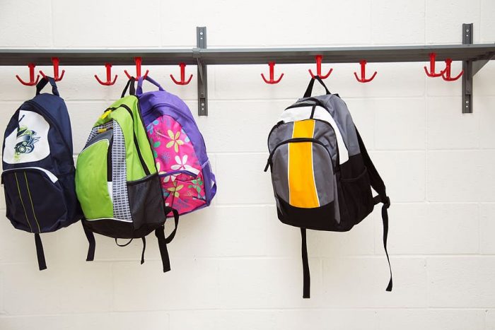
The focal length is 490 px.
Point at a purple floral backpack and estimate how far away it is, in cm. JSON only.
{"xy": [177, 150], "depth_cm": 172.3}
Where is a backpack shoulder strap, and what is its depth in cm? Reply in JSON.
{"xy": [377, 198], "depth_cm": 176.2}
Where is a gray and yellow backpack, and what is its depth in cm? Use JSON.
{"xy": [322, 172], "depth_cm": 166.1}
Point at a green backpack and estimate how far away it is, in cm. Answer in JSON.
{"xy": [121, 181], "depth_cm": 165.5}
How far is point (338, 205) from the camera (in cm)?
167.9
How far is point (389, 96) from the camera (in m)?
1.98
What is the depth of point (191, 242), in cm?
198.0
